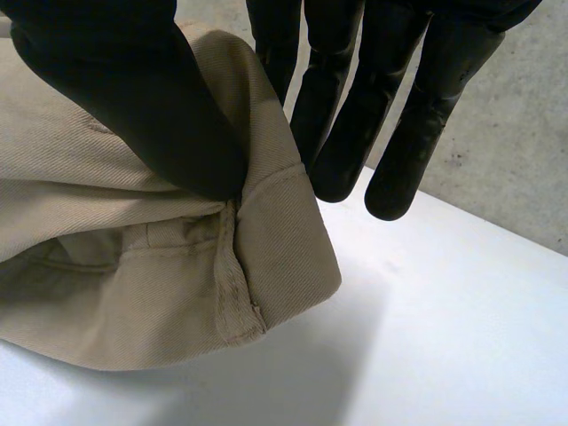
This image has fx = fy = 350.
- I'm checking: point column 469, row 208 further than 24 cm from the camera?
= yes
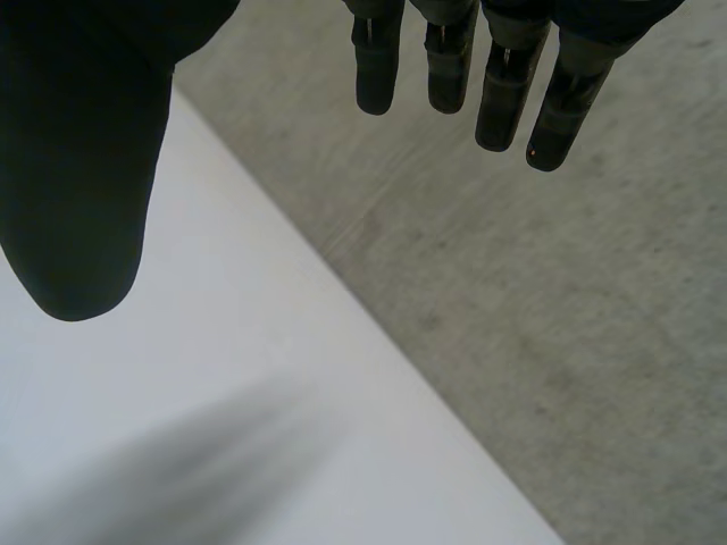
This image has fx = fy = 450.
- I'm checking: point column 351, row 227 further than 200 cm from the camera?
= no
